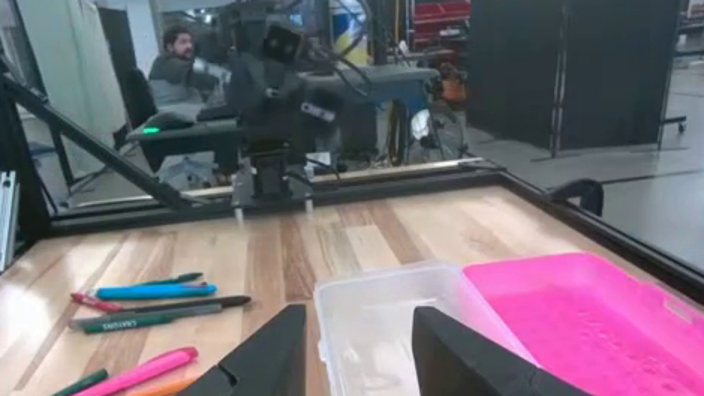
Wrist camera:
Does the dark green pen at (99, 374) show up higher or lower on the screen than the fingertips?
Lower
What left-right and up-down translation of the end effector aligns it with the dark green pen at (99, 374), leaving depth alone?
Left by 190 mm and down by 188 mm
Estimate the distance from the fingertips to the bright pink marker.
Around 330 mm
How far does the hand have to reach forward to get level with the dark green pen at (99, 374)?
Around 239 mm
